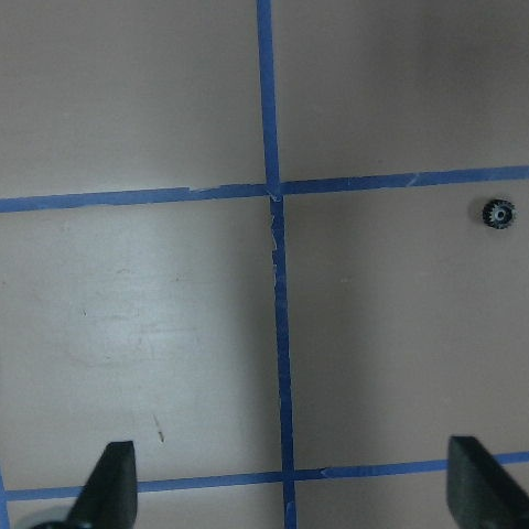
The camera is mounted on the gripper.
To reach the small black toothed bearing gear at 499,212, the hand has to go right.
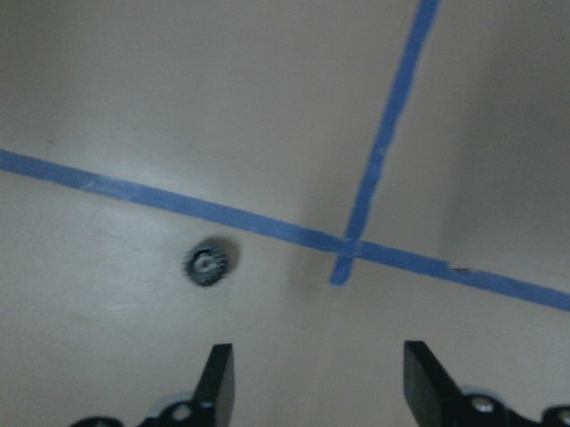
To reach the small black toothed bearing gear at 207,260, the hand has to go left.
